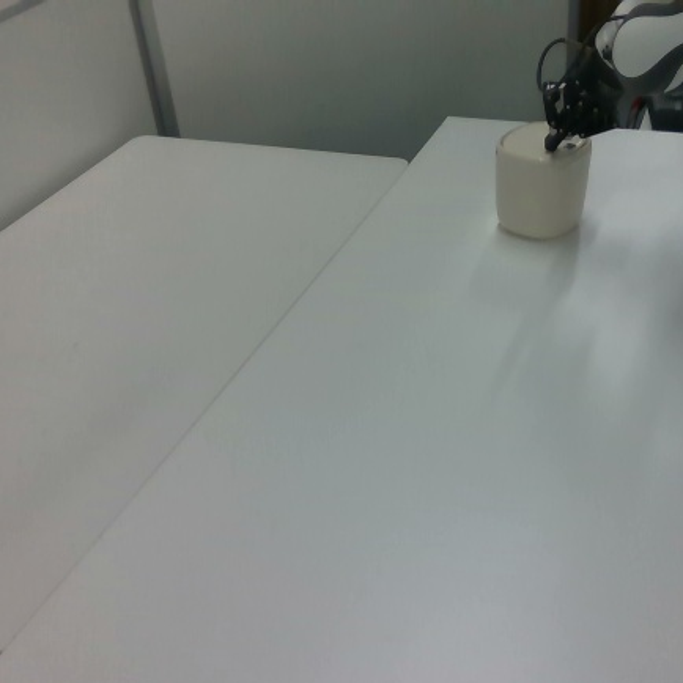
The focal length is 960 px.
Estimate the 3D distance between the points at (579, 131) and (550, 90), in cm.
8.7
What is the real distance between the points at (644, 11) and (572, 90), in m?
0.23
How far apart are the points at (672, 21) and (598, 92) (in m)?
0.23
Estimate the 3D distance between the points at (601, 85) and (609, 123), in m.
0.10
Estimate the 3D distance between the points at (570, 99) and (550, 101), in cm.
2.8
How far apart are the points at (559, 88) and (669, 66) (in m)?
0.26
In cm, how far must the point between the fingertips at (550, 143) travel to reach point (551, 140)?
2.0
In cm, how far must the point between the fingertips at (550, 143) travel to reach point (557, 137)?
2.7
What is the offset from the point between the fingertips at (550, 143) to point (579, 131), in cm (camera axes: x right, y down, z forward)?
3.7, -0.9, -3.9
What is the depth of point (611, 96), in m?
1.30
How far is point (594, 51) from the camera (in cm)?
128.8
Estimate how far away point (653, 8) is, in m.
1.10
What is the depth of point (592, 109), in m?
1.34
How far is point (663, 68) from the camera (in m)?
1.09
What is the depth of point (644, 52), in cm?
109.6
